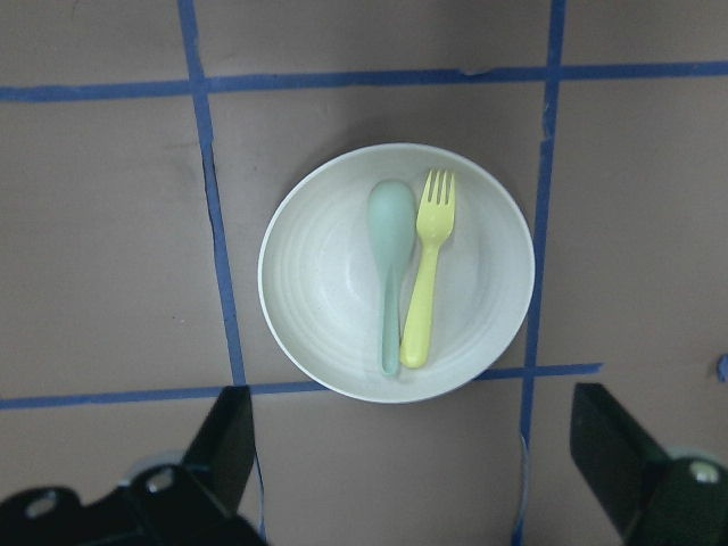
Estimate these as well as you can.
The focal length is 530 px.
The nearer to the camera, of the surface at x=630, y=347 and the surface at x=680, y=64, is the surface at x=680, y=64.
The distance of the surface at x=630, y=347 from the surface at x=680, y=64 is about 22.3 cm.
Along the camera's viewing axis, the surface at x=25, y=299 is 39.8 cm out.
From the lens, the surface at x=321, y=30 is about 34.7 cm away.
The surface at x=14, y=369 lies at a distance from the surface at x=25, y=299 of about 6.3 cm.
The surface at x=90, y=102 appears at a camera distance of 35.3 cm.
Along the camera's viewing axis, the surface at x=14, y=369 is 41.8 cm out.
